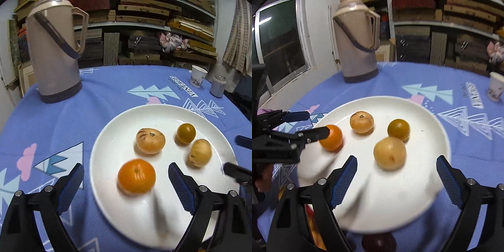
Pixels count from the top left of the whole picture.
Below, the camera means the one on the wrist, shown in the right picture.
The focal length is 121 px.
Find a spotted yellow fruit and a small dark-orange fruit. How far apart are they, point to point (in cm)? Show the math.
Spotted yellow fruit: pixel (361, 122), depth ~ 20.7 cm
Small dark-orange fruit: pixel (399, 129), depth ~ 18.9 cm
Difference in the image plane ~ 6.6 cm
Depth difference = 20.7 - 18.9 = 1.8 cm
Distance = sqrt(difference in the image plane**2 + depth difference**2) = sqrt(6.6**2 + 1.8**2) = 6.8 cm
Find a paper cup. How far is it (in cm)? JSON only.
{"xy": [496, 86], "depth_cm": 27.0}
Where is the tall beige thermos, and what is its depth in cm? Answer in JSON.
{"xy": [357, 40], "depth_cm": 33.0}
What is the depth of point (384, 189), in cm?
15.1
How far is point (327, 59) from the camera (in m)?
1.14
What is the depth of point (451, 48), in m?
1.01
